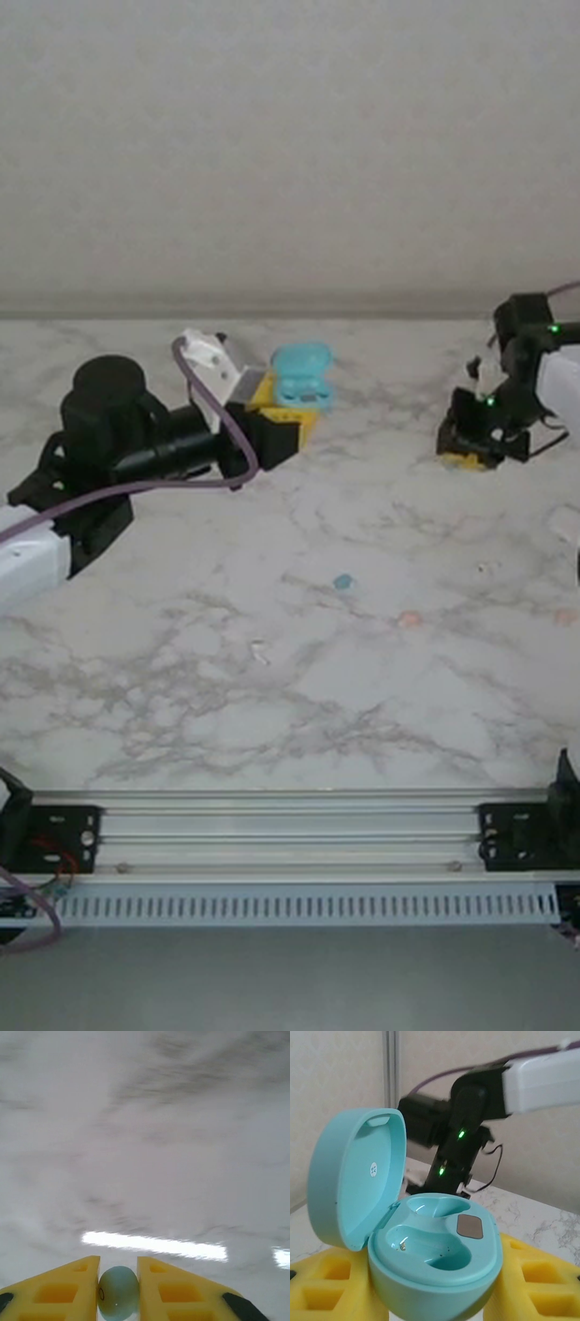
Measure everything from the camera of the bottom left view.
Question: How far is the teal earbud at (117,1291) from my fingertips (cm)?
Answer: 1.4cm

